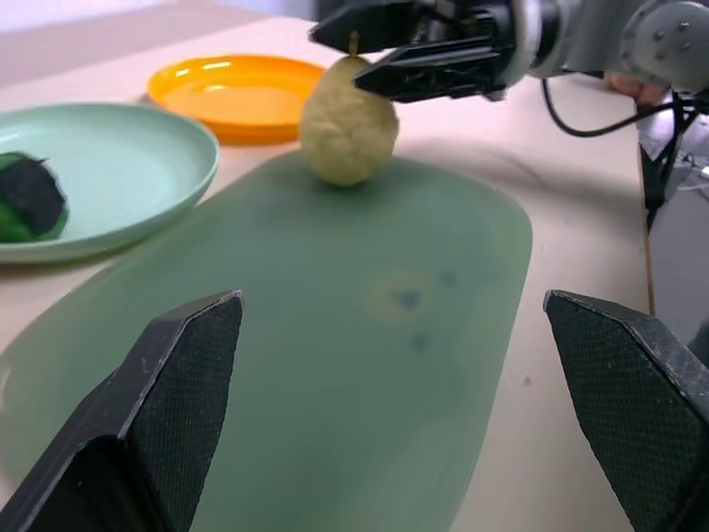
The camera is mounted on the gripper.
### How far from the camera would you say the spot at pixel (594, 151) is in millimetres? Number only.
436

### How far away does the spot at pixel (514, 234) sit from the point where this was shot in millimetres? Number only.
301

### Which is nearest the camera out of the spot at pixel (322, 29) and the spot at pixel (197, 380)?
spot at pixel (197, 380)

